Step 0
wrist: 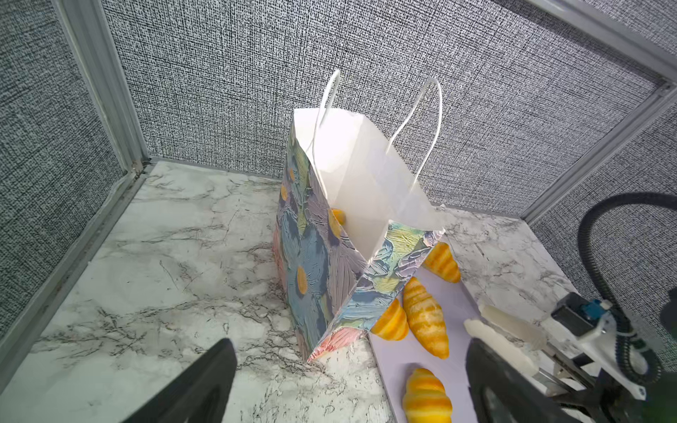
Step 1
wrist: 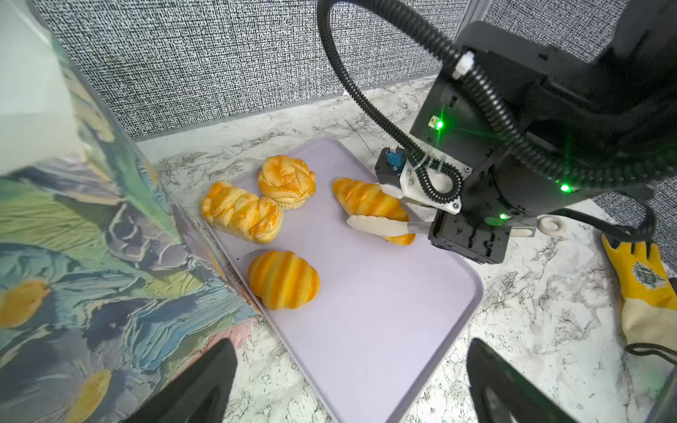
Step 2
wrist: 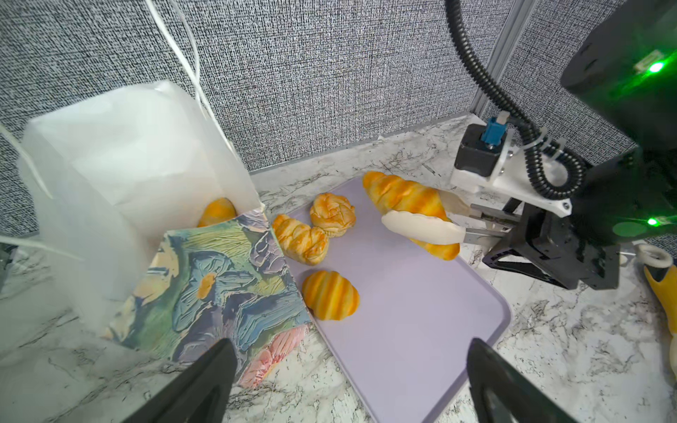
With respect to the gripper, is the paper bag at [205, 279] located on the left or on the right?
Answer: Left
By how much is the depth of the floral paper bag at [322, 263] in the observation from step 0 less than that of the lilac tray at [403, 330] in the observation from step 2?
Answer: 4.0 inches
